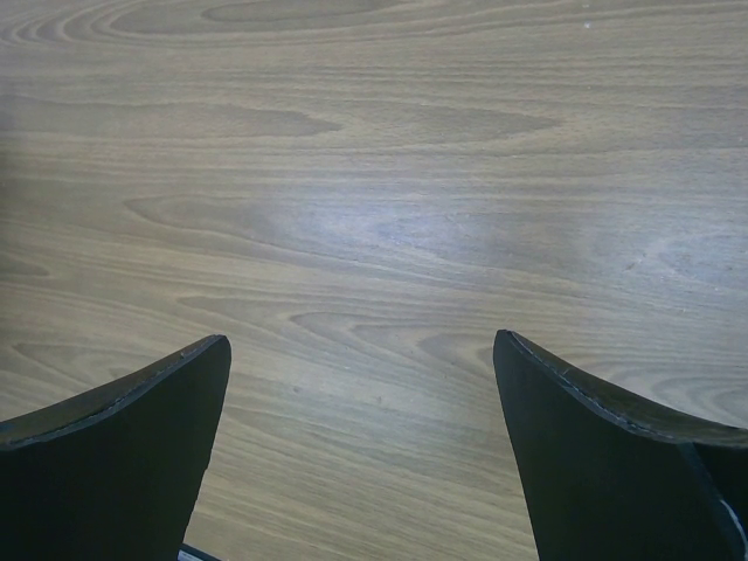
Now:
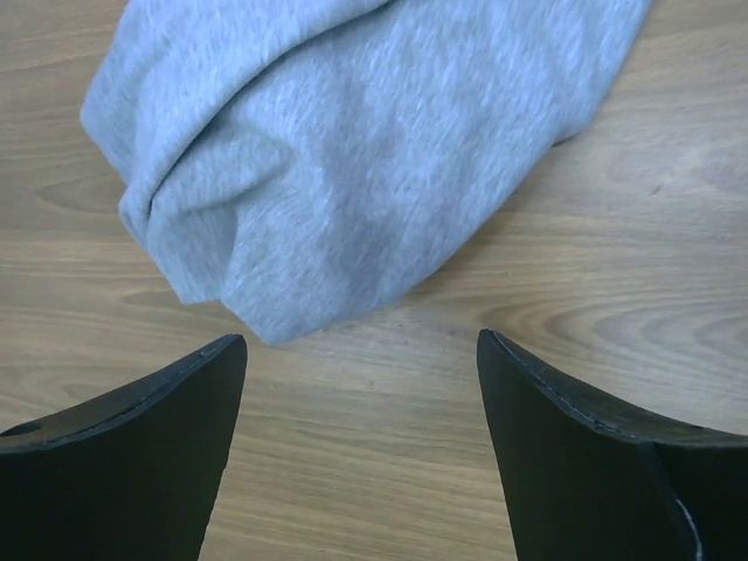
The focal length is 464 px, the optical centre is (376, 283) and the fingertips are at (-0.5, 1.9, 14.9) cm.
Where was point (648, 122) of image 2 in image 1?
[626, 213]
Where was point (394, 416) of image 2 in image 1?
[395, 430]
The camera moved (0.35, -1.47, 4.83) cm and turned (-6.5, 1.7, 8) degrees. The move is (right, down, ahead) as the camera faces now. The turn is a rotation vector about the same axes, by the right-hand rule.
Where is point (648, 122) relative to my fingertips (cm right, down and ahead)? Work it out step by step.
In image 1: (626, 213)
Lens distortion: small
With the camera's turn undone = (626, 213) rotated by (6.5, -1.7, -8) degrees = (599, 126)
Shift in x = 599 − 648 = -49 px
Pixels from centre = 599 − 376 = 223 px
Depth = (focal length × move right − pixels from centre × move ahead) ÷ shift = (464 × 0.35 − 223 × 4.83) ÷ (-49) = (162.4 − 1077.09) ÷ (-49) = -914.69 ÷ (-49) = 18.7 cm
Right of the camera ≈ 11.1 cm
Down from the camera ≈ -6.6 cm
Offset = (right, down, depth) − fingertips = (11.1, -6.6, 18.7) − (-0.5, 1.9, 14.9) = (11.6, -8.5, 3.8) cm
Between the fingers? no
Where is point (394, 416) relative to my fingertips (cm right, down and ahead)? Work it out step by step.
In image 1: (395, 430)
Lens distortion: small
With the camera's turn undone = (395, 430) rotated by (6.5, -1.7, -8) degrees = (397, 371)
Shift in y = 371 − 416 = -45 px
Pixels from centre = 371 − 283 = 88 px
Depth = (focal length × move down − pixels from centre × move ahead) ÷ shift = (464 × (-1.47) − 88 × 4.83) ÷ (-45) = (-682.08 − 425.04) ÷ (-45) = -1107.12 ÷ (-45) = 24.6 cm
Right of the camera = (x − centre x) × depth ÷ focal length = (394 − 376) × 24.6 ÷ 464 = 1.0 cm
Down from the camera = (y − centre y) × depth ÷ focal length = (416 − 283) × 24.6 ÷ 464 = 7.1 cm
Offset = (right, down, depth) − fingertips = (1.0, 7.1, 24.6) − (-0.5, 1.9, 14.9) = (1.5, 5.2, 9.7) cm
Between the fingers? no
